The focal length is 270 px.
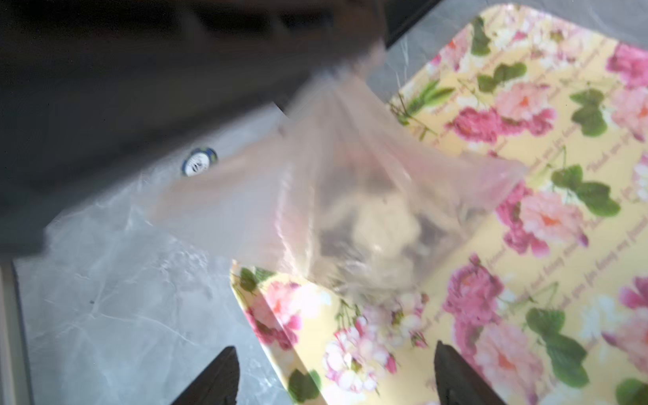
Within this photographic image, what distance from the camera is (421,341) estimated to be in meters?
0.152

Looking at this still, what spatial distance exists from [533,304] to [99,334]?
1.066 feet

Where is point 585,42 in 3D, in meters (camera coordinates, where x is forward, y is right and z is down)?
(0.177, 0.182, -0.104)

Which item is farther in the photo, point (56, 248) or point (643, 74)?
point (56, 248)

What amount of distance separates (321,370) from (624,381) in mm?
155

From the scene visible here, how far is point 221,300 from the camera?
0.685ft

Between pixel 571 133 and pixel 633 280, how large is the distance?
0.288 ft

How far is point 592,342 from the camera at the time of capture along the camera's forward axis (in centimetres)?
12.7

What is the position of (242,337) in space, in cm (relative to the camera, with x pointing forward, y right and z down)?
(19.3, -5.8, 9.1)

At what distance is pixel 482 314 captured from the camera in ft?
0.480

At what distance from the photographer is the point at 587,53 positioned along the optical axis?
178mm

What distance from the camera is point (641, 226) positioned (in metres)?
0.137

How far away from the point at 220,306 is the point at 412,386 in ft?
0.477

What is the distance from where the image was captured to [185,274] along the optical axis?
22.8 centimetres

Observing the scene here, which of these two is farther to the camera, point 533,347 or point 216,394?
point 533,347

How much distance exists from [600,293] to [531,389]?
61mm

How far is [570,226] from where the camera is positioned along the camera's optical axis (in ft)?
0.484

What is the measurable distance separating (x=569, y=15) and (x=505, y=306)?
221 millimetres

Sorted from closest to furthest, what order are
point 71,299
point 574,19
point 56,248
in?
point 574,19 < point 71,299 < point 56,248

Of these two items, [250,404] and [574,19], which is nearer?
[250,404]

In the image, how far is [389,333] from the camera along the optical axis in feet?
0.521

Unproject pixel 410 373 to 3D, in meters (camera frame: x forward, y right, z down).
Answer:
(0.148, 0.050, 0.092)

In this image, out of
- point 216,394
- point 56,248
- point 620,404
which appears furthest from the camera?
point 56,248
